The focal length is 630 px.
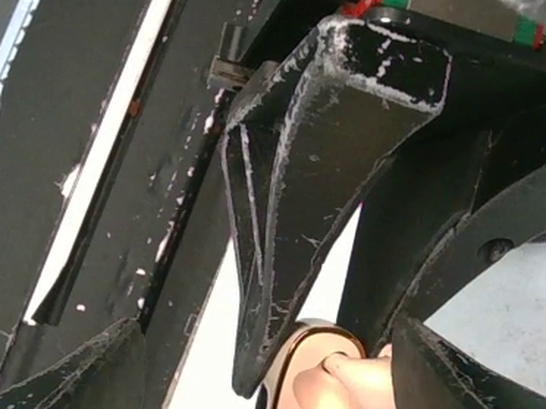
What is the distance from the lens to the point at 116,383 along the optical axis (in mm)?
121

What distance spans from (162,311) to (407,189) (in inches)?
9.04

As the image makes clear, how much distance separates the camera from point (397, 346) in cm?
13.9

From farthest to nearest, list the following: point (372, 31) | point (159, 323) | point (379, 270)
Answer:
point (159, 323) > point (379, 270) > point (372, 31)

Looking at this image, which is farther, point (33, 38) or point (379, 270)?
point (33, 38)

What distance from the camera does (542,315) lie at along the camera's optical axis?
0.38 m

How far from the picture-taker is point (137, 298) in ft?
1.17

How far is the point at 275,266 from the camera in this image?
148mm

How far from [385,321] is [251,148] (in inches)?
2.26

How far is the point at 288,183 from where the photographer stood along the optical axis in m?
0.13

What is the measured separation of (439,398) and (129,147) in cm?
29.6

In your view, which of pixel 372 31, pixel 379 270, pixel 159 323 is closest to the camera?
pixel 372 31

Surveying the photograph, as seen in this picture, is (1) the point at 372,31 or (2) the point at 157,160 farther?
(2) the point at 157,160

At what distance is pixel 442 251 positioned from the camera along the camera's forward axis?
0.14m

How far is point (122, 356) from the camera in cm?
12.6

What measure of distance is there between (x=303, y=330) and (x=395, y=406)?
0.03 metres

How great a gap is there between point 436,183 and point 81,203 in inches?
10.09

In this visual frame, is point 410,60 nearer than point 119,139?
Yes

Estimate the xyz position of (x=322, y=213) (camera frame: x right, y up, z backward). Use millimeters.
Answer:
(11, -2, -136)

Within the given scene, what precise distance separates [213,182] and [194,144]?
0.03 meters

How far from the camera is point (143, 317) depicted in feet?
1.17

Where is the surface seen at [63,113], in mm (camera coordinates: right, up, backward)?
(-120, 52, -366)

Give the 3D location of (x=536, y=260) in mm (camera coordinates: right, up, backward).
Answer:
(161, -34, -386)
